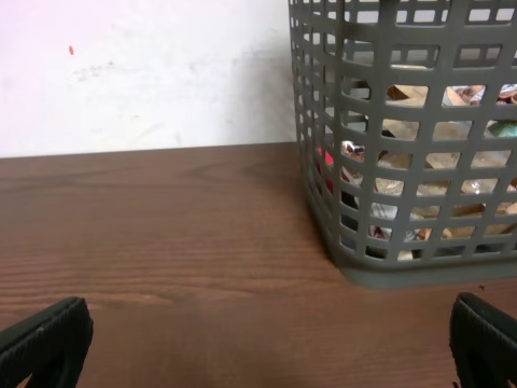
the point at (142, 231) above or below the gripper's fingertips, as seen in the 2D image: Above.
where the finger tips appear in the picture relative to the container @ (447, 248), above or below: Below.
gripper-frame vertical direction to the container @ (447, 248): Down.
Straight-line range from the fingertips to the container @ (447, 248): 265 mm.
